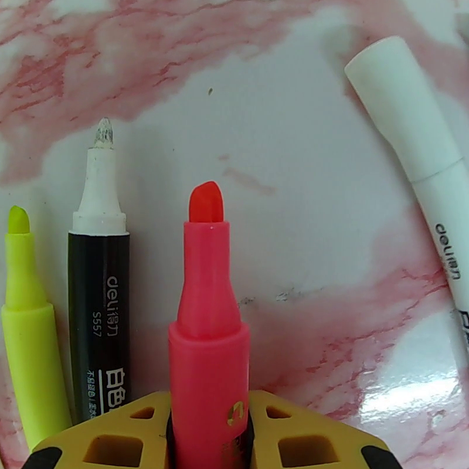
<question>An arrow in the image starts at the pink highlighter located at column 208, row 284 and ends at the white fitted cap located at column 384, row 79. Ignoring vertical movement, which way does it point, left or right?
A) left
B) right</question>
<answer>B) right</answer>
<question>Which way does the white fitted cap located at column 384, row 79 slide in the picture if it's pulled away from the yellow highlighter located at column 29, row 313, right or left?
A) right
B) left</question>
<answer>A) right</answer>
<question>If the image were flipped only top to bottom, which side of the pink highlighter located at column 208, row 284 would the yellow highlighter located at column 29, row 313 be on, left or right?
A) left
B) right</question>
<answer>A) left</answer>
